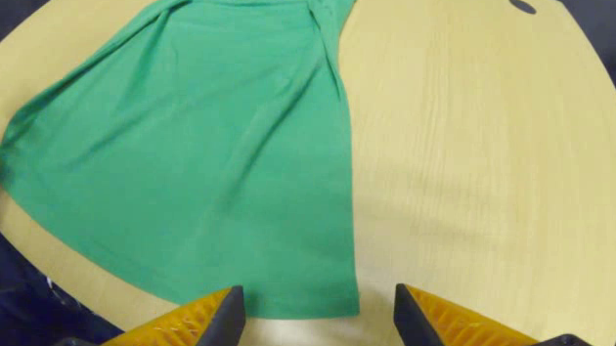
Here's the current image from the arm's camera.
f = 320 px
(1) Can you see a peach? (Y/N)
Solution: N
